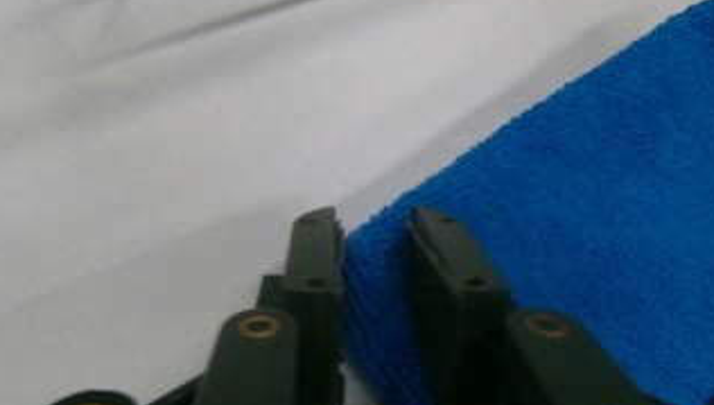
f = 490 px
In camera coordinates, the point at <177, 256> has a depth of 10.7cm.
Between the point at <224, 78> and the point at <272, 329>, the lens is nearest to the point at <272, 329>.
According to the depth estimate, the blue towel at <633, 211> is 11.7cm from the camera.
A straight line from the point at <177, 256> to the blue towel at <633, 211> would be 10.5cm long.
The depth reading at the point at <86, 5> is 12.8cm.
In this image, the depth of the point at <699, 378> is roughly 10.2cm.
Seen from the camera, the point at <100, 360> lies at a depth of 9.5cm.
